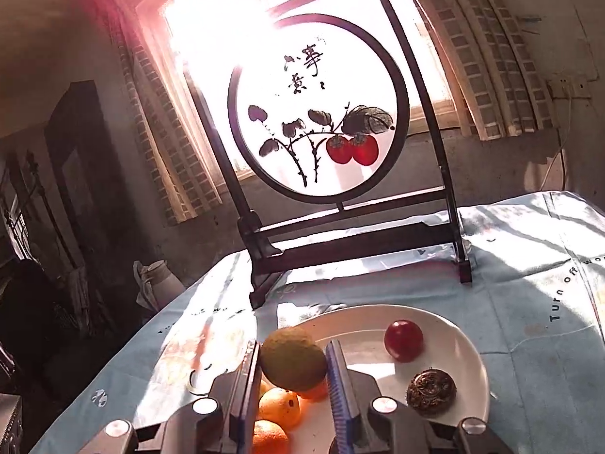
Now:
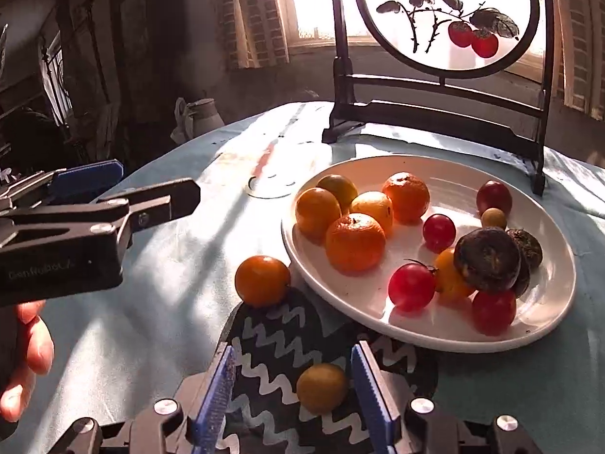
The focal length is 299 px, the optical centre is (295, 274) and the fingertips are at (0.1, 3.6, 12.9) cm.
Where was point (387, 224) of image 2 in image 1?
[290, 417]
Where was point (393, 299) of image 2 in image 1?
out of view
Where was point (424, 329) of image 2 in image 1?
out of view
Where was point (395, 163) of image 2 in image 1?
[306, 328]
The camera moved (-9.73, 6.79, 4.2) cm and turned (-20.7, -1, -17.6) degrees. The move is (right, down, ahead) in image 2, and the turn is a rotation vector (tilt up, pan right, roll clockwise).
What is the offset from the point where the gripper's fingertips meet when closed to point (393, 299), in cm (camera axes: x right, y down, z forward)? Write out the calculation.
Same point in image 1: out of view, so can't triangulate
Estimated depth ~ 18.2 cm
Right of the camera ~ 6.2 cm
Down from the camera ~ 1.6 cm
From the fingertips = (right, down, depth) - fingertips = (6.2, 1.6, 18.2) - (0.1, 3.6, 12.9) = (6.1, -2.0, 5.3) cm
Would closing now pinch that exact spot? no
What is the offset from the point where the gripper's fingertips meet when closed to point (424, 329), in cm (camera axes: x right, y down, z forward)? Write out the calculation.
Same point in image 1: out of view, so can't triangulate
Estimated depth ~ 17.3 cm
Right of the camera ~ 8.1 cm
Down from the camera ~ 3.5 cm
From the fingertips = (right, down, depth) - fingertips = (8.1, 3.5, 17.3) - (0.1, 3.6, 12.9) = (8.0, -0.1, 4.4) cm
Would closing now pinch that exact spot? no
